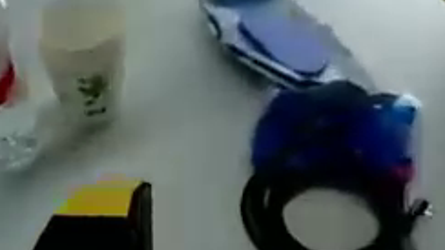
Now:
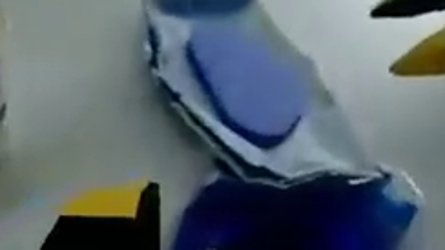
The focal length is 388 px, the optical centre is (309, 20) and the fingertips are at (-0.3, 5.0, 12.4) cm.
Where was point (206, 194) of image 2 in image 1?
[273, 107]
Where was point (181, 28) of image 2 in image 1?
[231, 14]
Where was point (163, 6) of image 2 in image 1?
[214, 1]
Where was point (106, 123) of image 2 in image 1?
[187, 85]
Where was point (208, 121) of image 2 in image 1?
[268, 64]
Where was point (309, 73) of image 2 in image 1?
[329, 36]
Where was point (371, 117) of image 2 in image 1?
[380, 63]
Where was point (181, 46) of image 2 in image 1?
[234, 25]
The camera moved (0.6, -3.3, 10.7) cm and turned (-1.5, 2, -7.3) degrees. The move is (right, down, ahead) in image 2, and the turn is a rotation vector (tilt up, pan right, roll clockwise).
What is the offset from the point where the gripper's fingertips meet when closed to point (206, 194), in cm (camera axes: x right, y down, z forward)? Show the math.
Same point in image 1: (273, 107)
Lens distortion: too large to triangulate
Depth: about 16.9 cm
Right of the camera: about -4.9 cm
Down from the camera: about 8.4 cm
From the fingertips = (right, down, depth) - fingertips = (-4.9, 8.4, 16.9) - (-0.3, 5.0, 12.4) = (-4.6, 3.4, 4.5) cm
Between the fingers? no
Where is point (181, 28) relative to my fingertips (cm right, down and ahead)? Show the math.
Same point in image 1: (231, 14)
Lens distortion: too large to triangulate
Depth: about 28.5 cm
Right of the camera: about -9.8 cm
Down from the camera: about 0.6 cm
From the fingertips = (right, down, depth) - fingertips = (-9.8, 0.6, 28.5) - (-0.3, 5.0, 12.4) = (-9.5, -4.4, 16.1) cm
Between the fingers? no
